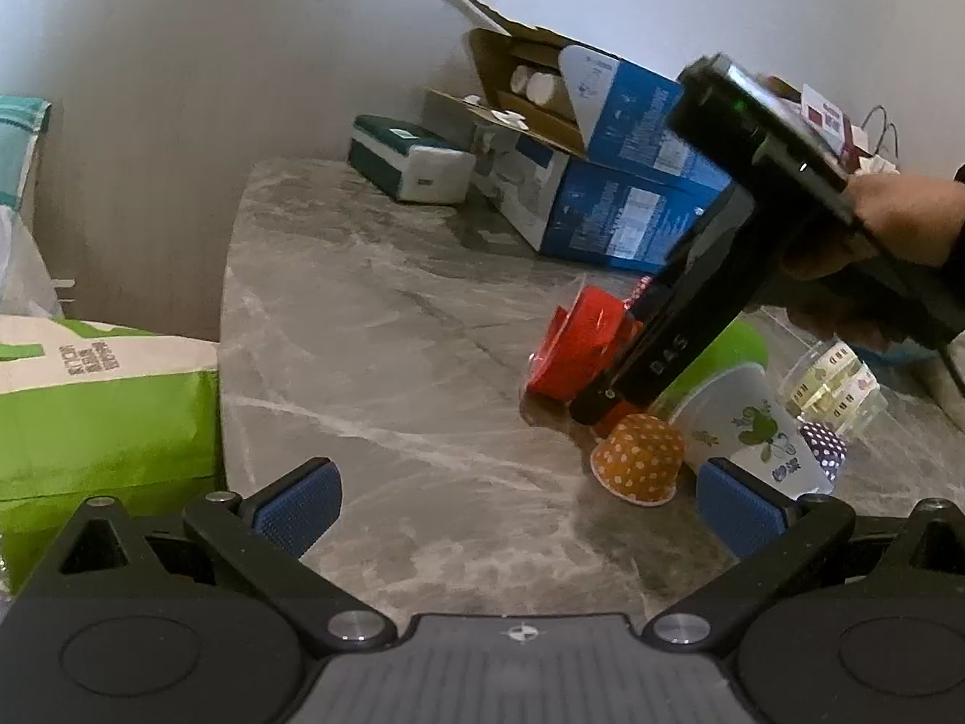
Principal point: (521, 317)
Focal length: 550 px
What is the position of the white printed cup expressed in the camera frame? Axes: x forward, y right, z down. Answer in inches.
(10.0, 4.6, 1.9)

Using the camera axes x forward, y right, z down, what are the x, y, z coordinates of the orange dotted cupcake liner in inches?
(10.3, 2.4, 2.4)

